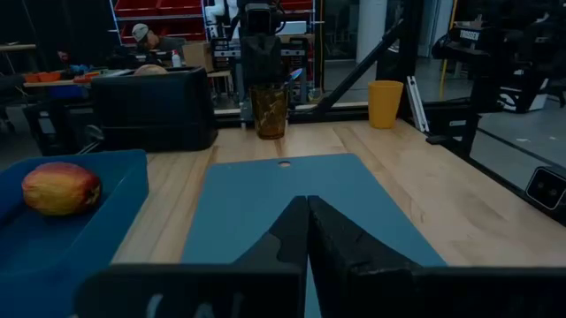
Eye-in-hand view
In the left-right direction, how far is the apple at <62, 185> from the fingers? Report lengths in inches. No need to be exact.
Left 12in.

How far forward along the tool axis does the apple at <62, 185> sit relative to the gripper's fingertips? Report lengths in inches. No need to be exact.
10in.

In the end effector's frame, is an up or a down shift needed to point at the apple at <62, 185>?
Down.

